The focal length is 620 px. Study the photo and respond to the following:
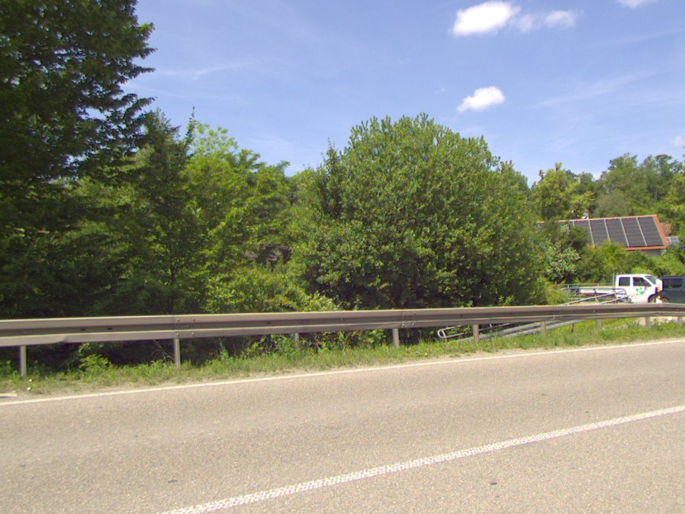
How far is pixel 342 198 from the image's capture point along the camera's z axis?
21.4 metres

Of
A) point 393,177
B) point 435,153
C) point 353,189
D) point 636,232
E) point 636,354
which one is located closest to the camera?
point 636,354

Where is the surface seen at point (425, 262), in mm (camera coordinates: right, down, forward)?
(2737, 165, 20674)

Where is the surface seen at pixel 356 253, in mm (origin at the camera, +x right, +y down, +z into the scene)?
(431, -107, 20499)

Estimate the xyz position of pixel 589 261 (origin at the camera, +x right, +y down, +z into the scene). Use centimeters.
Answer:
(2289, 35, 5895)

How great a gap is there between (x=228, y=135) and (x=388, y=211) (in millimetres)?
18419

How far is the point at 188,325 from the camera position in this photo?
27.6 feet

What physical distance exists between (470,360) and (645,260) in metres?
57.5

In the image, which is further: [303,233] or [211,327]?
[303,233]

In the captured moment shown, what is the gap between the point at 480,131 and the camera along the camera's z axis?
75.8 feet

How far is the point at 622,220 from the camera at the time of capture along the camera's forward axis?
72.1 m

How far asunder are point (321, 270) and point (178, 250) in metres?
9.55

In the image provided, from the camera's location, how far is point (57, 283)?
10.2 metres

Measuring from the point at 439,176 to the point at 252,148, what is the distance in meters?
13.8

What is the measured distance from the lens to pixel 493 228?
75.5 ft

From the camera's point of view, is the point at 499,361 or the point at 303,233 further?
the point at 303,233

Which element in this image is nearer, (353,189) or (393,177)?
(393,177)

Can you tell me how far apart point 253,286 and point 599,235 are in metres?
51.9

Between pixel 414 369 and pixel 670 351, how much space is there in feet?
17.4

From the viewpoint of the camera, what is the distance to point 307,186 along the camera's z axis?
923 inches

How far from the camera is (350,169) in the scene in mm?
20907

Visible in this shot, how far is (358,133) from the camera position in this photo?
78.1 ft

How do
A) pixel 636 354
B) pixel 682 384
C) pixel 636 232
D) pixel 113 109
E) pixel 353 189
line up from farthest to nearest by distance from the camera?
pixel 636 232 > pixel 353 189 > pixel 113 109 > pixel 636 354 > pixel 682 384
